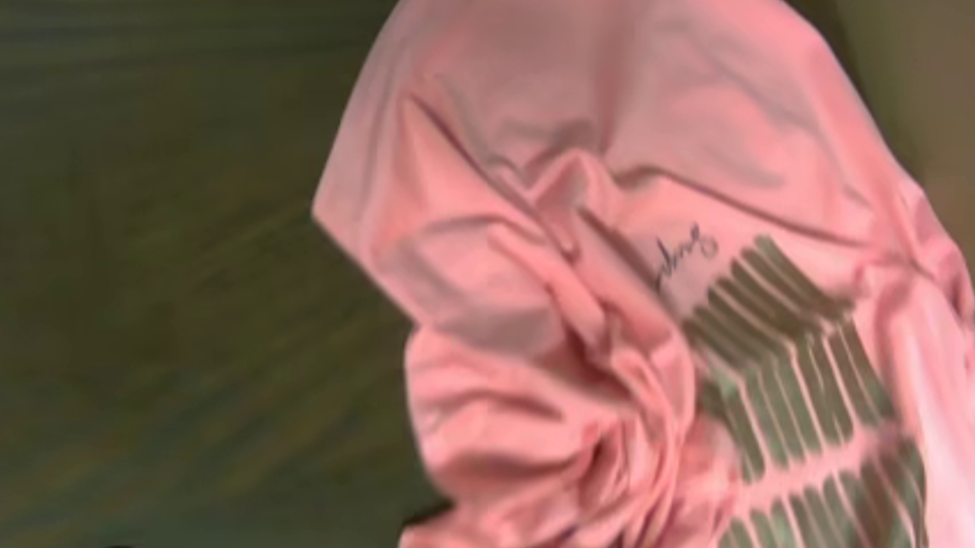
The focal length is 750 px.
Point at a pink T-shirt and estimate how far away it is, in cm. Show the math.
Location: (622, 201)
Edges: (407, 376), (968, 287)
Span in pixels = sqrt((968 - 407)**2 + (376 - 287)**2) = 568 px
Real span ~ 29.2 cm
Distance = focal length * real span / span in pixels = 750 * 29.2 / 568 = 38.6 cm
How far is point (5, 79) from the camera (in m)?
0.338
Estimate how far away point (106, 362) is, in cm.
33.0
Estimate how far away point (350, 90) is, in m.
0.365
